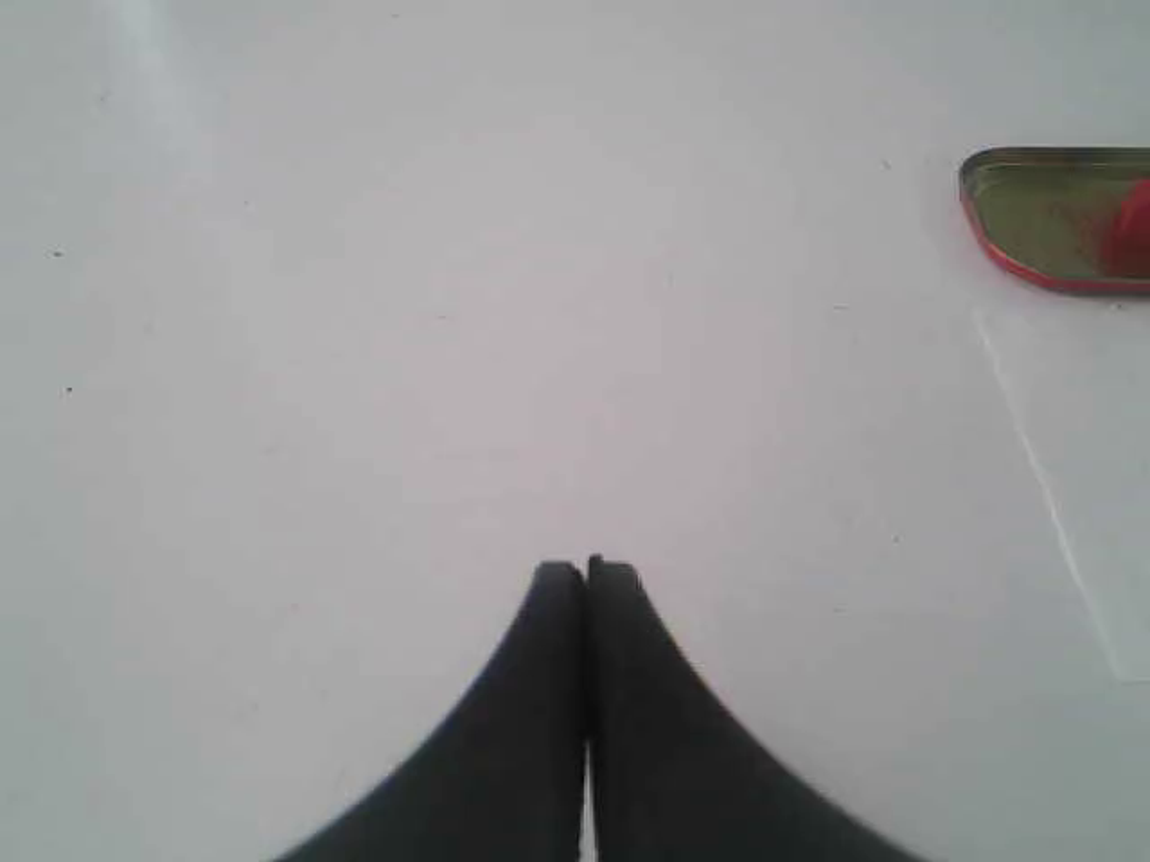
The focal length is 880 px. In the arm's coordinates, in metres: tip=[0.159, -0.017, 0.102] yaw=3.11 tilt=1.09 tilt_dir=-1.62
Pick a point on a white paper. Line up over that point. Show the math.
White paper: at (1079, 451)
Spot straight below the gripper: (562, 853)
Offset right in the image ≈ 0.160 m
Offset up in the image ≈ 0.117 m
Image right, in the arm's axes = (cos(yaw), sin(yaw)) = (cos(3.11), sin(3.11)) = (-1.000, 0.032)
Image up, in the arm's axes = (-sin(yaw), cos(yaw)) = (-0.032, -1.000)
Move = offset right × image right + offset up × image up = 0.160 × (-1.000, 0.032) + 0.117 × (-0.032, -1.000) = (-0.164, -0.112) m
Goal = tip + move = (0.159, -0.017) + (-0.164, -0.112) = (-0.005, -0.129) m
Distance to move = √((-0.164)² + (-0.112)²) = 0.199 m
Lined up before moving (within 0.02 m)? 0.199 ≥ 0.02, so no
